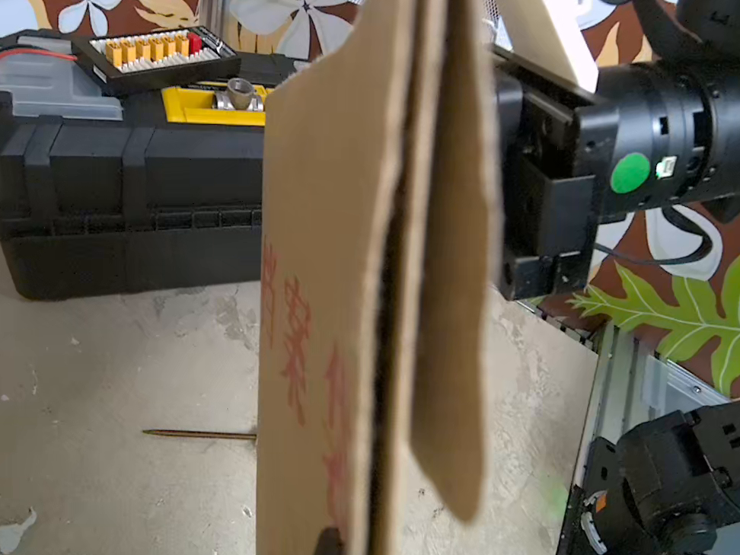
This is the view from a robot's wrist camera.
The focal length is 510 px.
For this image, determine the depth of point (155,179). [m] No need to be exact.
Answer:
Maybe 0.45 meters.
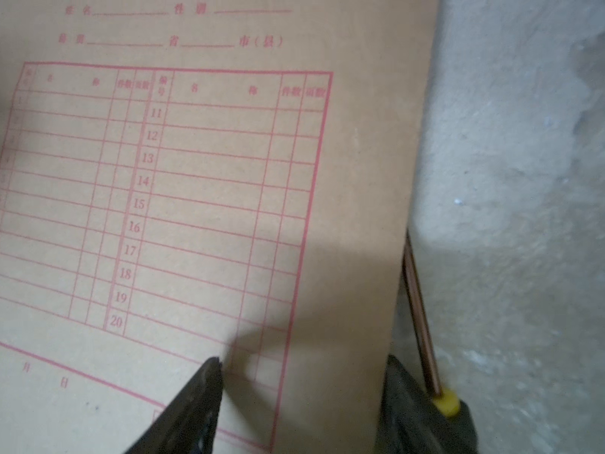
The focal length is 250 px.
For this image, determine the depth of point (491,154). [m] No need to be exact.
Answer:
Maybe 0.09 meters.
